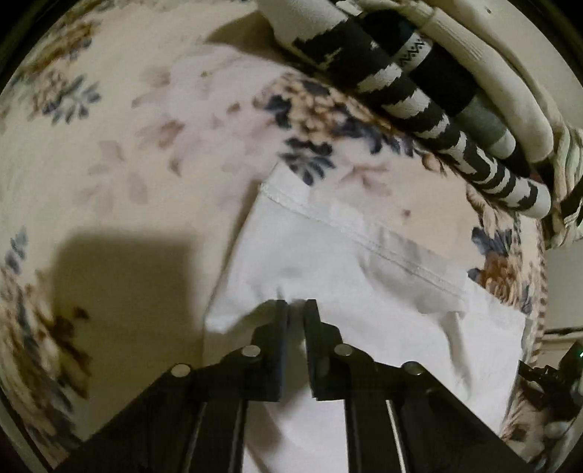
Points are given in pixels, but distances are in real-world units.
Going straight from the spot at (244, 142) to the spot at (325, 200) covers 2.3 in.
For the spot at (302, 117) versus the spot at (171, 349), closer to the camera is the spot at (171, 349).
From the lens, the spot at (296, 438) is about 3.6 in away.
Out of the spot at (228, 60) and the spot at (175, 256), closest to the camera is the spot at (175, 256).
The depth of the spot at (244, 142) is 4.9 in.
